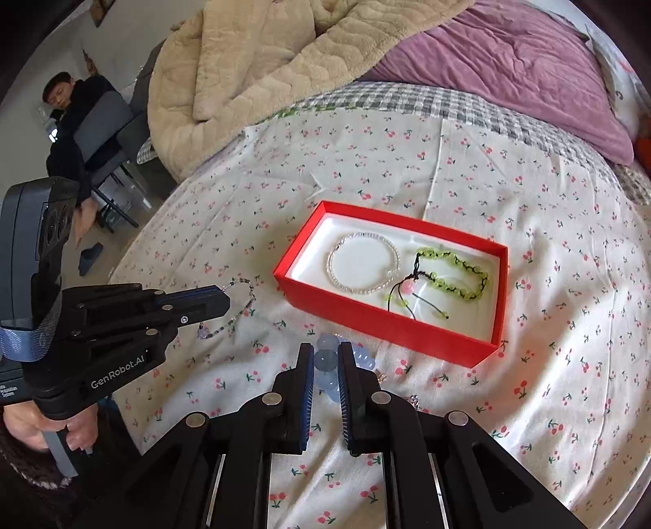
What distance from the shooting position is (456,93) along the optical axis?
0.354 meters

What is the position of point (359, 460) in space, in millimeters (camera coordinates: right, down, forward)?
(26, 135, 160)

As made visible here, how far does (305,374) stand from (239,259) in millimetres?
225

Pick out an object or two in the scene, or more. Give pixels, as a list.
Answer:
- thin multicolour beaded bracelet (244, 301)
- beige blanket (284, 61)
- seated person (68, 106)
- chunky pale-blue bead bracelet (326, 359)

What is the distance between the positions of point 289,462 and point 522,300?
0.258 metres

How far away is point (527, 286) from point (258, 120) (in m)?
0.569

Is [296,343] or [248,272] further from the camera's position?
[248,272]

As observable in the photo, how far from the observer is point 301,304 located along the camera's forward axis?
22.4 cm

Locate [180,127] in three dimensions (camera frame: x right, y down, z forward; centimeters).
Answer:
(-44.4, -48.2, 55.5)

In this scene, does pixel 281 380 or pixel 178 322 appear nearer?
pixel 281 380

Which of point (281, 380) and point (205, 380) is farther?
point (205, 380)

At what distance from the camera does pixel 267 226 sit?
29.8cm

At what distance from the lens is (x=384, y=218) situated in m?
0.213

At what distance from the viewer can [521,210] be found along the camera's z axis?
8.99 inches

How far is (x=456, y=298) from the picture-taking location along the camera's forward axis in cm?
17.8

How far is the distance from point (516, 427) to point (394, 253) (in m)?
0.182

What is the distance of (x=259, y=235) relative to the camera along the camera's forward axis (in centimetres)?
29.4

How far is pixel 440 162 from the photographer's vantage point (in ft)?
1.006
